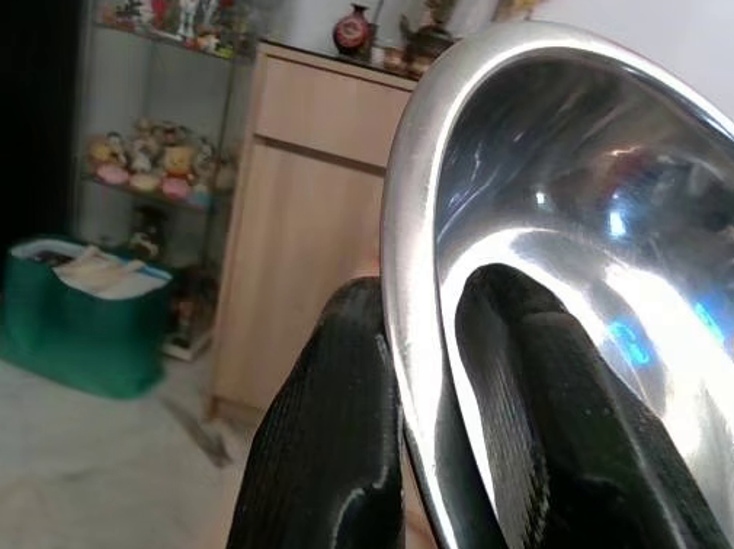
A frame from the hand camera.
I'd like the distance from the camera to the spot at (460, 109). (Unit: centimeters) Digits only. 10.4
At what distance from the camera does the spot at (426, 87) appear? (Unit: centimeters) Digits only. 10.6
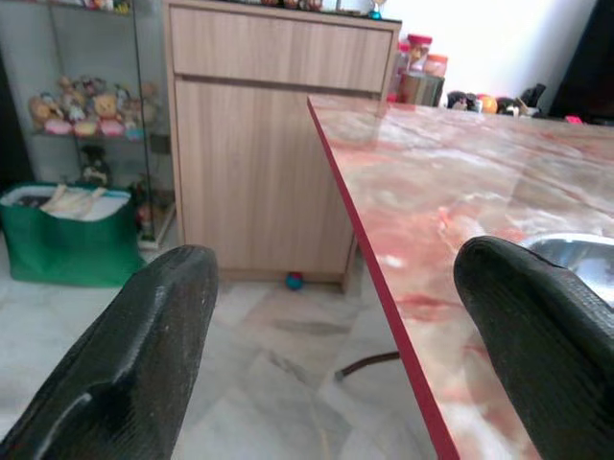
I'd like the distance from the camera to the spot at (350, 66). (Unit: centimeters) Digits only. 99.8
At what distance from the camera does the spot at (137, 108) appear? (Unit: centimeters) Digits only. 135.2
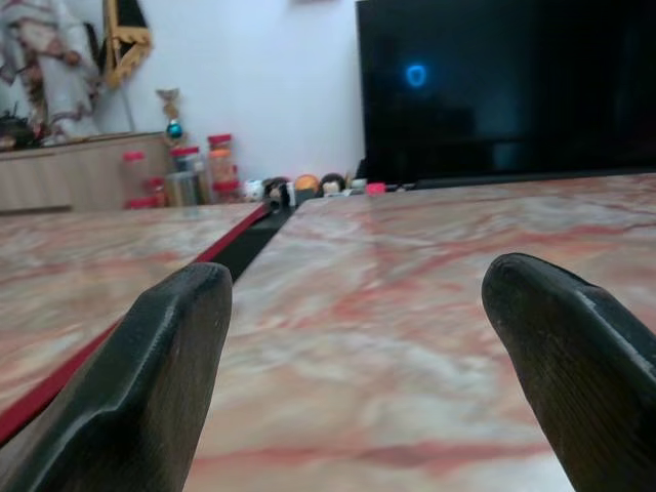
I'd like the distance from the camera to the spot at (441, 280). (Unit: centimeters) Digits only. 45.5
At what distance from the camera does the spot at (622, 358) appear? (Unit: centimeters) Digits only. 6.2
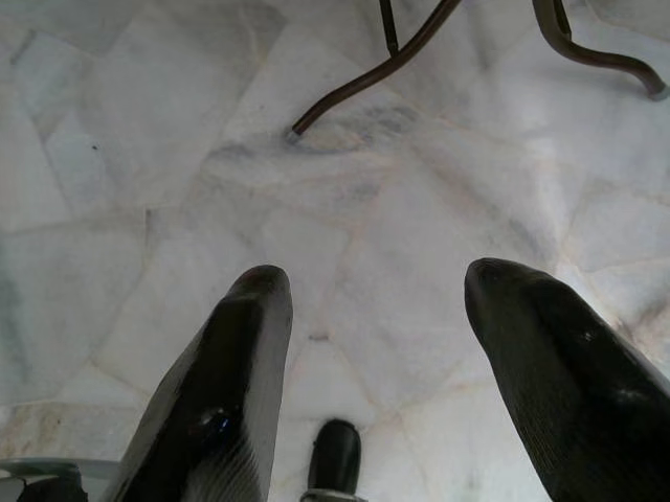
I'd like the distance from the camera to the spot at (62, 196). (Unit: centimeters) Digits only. 84.0
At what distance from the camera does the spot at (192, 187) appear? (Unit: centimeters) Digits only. 79.5
